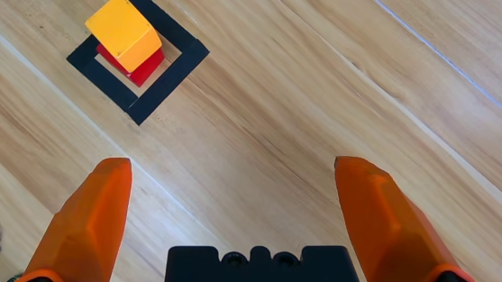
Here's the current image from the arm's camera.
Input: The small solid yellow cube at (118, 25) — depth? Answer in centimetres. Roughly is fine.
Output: 27 cm.
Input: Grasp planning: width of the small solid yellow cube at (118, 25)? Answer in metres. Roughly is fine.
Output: 0.04 m.
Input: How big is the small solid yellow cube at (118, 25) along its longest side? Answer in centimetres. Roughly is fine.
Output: 5 cm.
